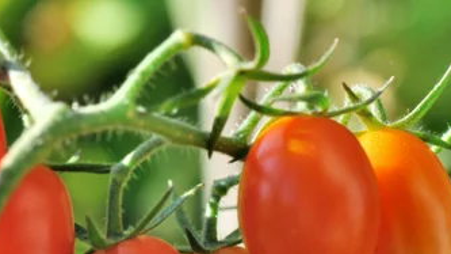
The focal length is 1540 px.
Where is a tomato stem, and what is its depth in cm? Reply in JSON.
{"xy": [122, 182], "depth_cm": 29.2}
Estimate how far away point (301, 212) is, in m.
0.29
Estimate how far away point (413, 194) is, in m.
0.30
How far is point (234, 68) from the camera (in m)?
0.27
